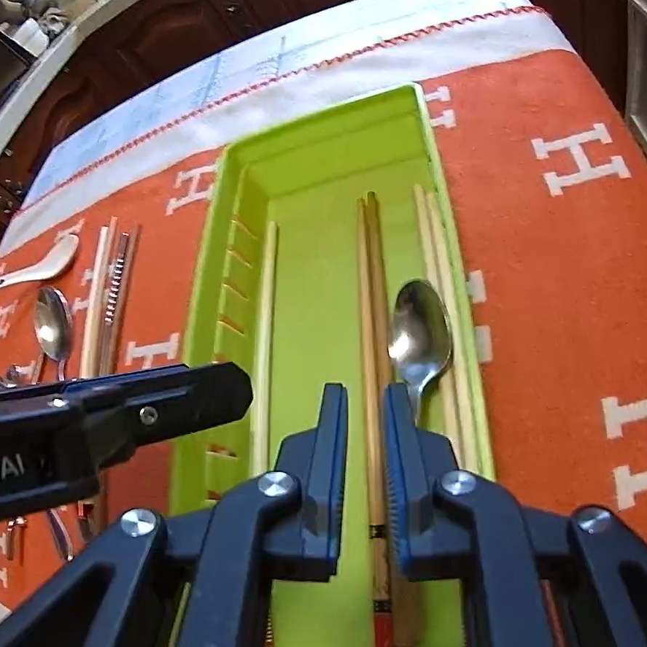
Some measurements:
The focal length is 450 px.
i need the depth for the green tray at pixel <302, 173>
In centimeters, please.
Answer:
26.0 centimeters
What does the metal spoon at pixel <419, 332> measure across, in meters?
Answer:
0.026 meters
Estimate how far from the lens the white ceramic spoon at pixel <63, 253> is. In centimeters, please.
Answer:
34.6 centimeters
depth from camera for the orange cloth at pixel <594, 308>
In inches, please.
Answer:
6.8 inches
